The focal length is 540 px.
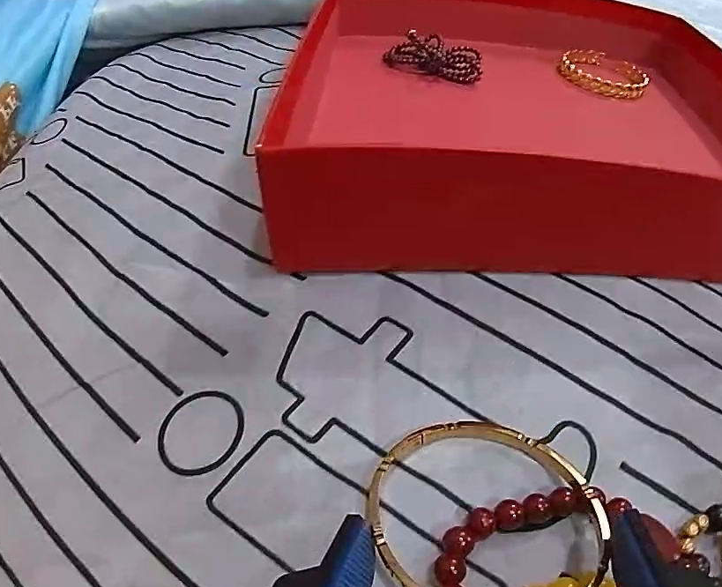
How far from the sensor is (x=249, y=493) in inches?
5.19

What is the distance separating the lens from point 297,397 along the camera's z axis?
151 mm

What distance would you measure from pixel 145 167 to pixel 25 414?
0.422ft

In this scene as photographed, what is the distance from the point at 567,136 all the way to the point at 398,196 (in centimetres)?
14.0

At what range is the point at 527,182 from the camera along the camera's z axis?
0.153m

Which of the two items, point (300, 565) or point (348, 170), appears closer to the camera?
point (300, 565)

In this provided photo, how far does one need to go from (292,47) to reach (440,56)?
10.6 centimetres

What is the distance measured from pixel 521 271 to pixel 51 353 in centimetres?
16.5

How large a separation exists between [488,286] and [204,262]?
0.101 metres

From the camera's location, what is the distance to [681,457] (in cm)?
13.1

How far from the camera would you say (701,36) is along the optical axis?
0.281m

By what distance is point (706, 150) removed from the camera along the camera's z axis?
10.06 inches

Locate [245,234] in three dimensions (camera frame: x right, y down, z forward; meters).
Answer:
(-0.044, -0.023, 0.202)

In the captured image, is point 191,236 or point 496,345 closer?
point 496,345

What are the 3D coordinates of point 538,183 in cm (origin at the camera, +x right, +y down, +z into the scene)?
(5.1, -3.4, 15.2)

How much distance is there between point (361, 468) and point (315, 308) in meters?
0.058

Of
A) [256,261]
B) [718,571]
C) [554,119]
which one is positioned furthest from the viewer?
[554,119]

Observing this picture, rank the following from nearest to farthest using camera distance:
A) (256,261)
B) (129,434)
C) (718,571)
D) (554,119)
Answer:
(718,571) < (129,434) < (256,261) < (554,119)

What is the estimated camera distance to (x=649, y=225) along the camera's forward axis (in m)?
0.161

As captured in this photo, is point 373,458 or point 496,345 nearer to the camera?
point 373,458

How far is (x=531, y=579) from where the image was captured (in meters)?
0.112

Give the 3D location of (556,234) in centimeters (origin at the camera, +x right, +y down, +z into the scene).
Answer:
(6.2, -2.0, 16.7)

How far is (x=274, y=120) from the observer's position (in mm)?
168
